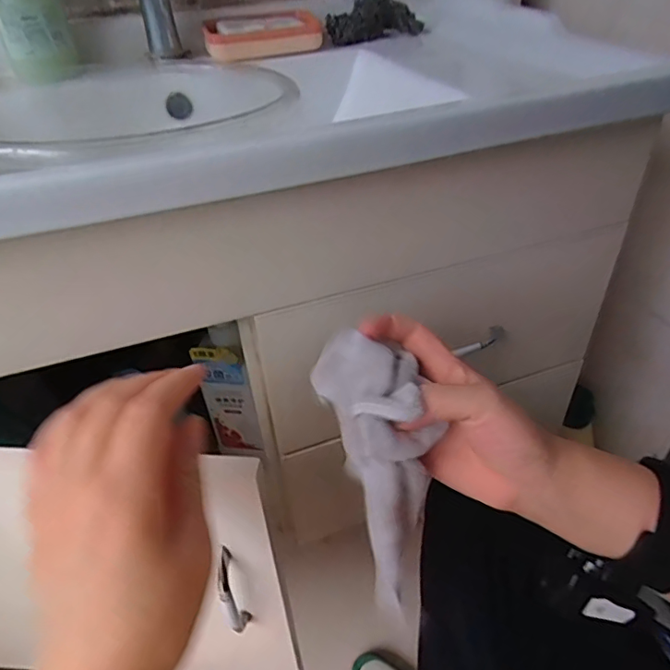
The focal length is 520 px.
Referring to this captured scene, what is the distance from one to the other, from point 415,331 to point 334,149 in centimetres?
14.2

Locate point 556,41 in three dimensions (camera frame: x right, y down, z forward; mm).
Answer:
(247, -327, 581)

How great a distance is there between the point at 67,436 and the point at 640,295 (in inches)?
28.27

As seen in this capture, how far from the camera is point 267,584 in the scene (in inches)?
15.37

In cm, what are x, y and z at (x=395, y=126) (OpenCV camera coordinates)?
(4.3, -14.7, 36.7)

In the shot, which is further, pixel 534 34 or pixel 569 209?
pixel 534 34

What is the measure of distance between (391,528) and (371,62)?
52.6 cm

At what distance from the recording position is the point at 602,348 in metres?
0.769

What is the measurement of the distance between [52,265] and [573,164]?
0.411m

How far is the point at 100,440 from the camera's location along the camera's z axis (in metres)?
0.224

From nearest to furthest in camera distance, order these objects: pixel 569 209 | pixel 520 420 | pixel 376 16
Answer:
pixel 520 420 → pixel 569 209 → pixel 376 16

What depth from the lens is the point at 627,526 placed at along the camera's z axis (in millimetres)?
311

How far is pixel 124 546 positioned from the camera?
20.3cm

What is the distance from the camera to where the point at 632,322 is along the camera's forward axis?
73.2 cm

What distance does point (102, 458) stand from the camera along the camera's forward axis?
218 mm

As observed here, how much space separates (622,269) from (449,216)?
39.4 cm

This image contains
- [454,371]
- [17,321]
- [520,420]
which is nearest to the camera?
[520,420]

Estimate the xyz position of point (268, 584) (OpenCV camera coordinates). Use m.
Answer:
(-0.050, 0.187, 0.391)

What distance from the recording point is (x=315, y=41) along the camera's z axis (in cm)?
64.5

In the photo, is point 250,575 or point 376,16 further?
point 376,16

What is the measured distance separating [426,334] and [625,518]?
6.32 inches

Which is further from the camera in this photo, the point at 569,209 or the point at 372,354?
the point at 569,209

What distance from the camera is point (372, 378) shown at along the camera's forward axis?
30.7 centimetres
